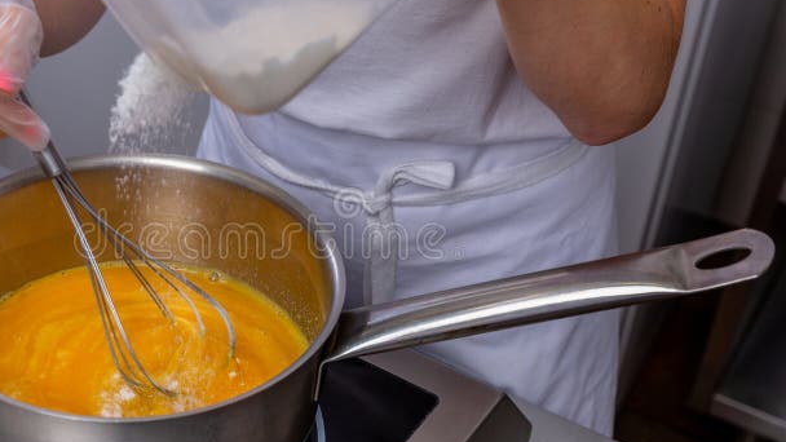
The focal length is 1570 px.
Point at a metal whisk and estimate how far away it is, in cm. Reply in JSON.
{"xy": [83, 206], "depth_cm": 77.8}
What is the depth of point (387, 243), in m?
0.920
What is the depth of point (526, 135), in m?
0.902
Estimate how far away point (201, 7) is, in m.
0.595
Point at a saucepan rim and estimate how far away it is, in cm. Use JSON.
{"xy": [113, 163], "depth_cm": 79.4}
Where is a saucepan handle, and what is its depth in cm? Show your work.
Location: (556, 295)
Edges: (335, 337), (773, 248)
Span in pixels = sqrt((773 - 335)**2 + (337 - 248)**2) = 447 px
True span ~ 19.1 cm
Distance from the camera = focal length * true span / span in pixels = 1570 * 19.1 / 447 = 67.1 cm
